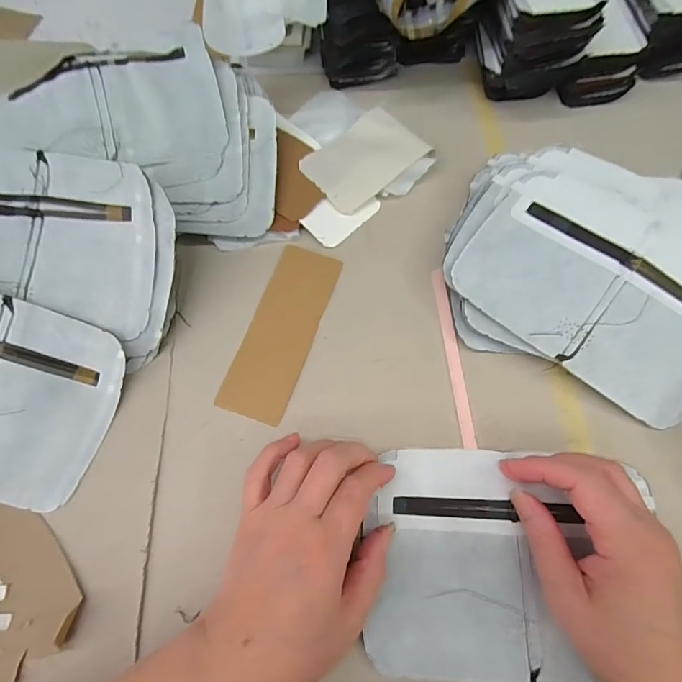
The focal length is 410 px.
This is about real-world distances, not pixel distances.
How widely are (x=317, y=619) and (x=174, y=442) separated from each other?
151 millimetres

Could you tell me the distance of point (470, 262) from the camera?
314 millimetres

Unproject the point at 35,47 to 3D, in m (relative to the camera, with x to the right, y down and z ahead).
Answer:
(-0.315, -0.304, 0.422)

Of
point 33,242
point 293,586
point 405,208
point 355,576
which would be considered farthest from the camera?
point 405,208

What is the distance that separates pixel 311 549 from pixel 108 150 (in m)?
0.320

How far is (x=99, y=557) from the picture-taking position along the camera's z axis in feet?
0.847

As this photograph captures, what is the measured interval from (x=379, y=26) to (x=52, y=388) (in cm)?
40.2

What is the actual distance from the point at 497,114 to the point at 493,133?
0.087 feet

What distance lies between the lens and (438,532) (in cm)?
26.8

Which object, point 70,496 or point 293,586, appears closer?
point 293,586

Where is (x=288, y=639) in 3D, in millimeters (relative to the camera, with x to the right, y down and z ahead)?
(-26, 150, 205)

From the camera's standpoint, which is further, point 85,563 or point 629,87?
point 629,87

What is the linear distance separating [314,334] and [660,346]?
0.828 ft

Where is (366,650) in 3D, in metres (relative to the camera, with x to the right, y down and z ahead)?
(0.015, 0.183, 0.241)

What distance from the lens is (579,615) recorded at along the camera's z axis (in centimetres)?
22.0

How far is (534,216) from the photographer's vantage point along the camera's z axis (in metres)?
0.317

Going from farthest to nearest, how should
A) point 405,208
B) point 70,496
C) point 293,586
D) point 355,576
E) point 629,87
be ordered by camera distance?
point 629,87 → point 405,208 → point 70,496 → point 355,576 → point 293,586

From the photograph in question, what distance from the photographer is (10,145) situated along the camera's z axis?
307 millimetres

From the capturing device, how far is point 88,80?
322mm

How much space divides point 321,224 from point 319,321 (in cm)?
8.9

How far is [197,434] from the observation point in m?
0.293

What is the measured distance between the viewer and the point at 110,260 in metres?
0.302

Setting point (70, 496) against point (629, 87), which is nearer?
point (70, 496)
